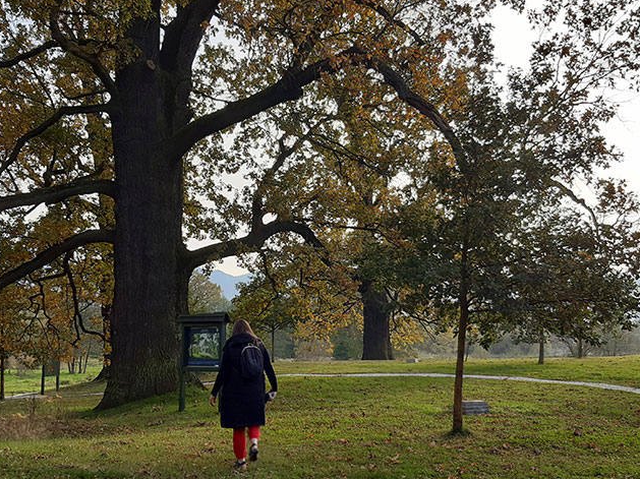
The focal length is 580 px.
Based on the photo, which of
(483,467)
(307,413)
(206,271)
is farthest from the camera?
(206,271)

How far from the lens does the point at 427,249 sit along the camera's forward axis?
11.7 metres

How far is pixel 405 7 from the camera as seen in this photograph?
14064mm

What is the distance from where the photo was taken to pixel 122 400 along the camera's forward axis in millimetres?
15296

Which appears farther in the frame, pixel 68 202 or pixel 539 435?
pixel 68 202

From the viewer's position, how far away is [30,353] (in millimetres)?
20674

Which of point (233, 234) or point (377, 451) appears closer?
point (377, 451)

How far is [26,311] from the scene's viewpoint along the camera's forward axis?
77.3 feet

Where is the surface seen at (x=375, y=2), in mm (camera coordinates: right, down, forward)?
(1245, -5302, 13527)

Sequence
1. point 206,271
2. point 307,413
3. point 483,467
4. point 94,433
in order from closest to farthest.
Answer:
point 483,467
point 94,433
point 307,413
point 206,271

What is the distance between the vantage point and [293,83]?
601 inches

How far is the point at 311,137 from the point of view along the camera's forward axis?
1892 centimetres

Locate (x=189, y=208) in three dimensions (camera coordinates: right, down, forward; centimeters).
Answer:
(-516, -118, 2308)

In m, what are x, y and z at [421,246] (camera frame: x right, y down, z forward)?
(2.03, 0.16, 11.76)

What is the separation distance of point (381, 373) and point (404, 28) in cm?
1593

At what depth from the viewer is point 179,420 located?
13.3 m

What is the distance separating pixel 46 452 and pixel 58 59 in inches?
512

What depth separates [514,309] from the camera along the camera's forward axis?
11.2 meters

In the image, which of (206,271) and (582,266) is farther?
(206,271)

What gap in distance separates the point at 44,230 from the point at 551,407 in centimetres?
1741

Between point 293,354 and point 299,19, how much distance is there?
6548 centimetres

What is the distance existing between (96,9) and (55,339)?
12096mm

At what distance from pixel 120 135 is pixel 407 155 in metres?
8.57
